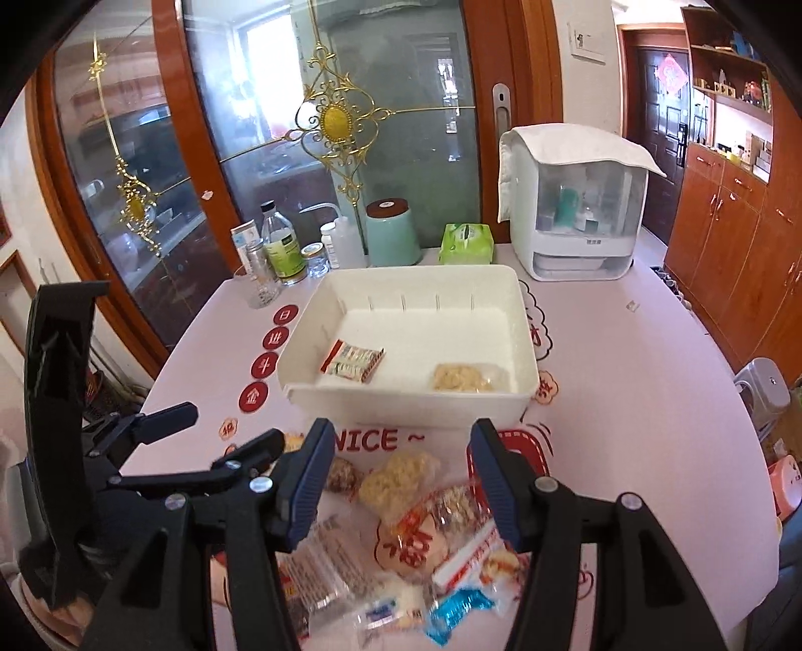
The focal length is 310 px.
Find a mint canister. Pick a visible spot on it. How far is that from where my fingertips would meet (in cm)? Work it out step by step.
Where the fingertips would meet: pixel (404, 429), depth ≈ 12.9 cm
Mint canister: pixel (394, 233), depth ≈ 58.2 cm
Ahead = object depth − fingertip depth = 58.2 − 12.9 = 45.3 cm
Right of the fingertips ≈ -1.6 cm
Down from the fingertips ≈ -25.7 cm
Straight-line distance = √(ahead² + right² + down²) = √(45.3² + (-1.6)² + (-25.7)²) = 52.1 cm
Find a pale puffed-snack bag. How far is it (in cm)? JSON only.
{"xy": [399, 476], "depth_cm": 30.8}
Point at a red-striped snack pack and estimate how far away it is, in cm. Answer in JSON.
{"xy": [354, 361], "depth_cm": 45.3}
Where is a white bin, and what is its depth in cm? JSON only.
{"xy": [502, 406], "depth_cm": 31.5}
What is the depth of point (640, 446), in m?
0.297
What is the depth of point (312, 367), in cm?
44.9
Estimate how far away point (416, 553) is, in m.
0.270
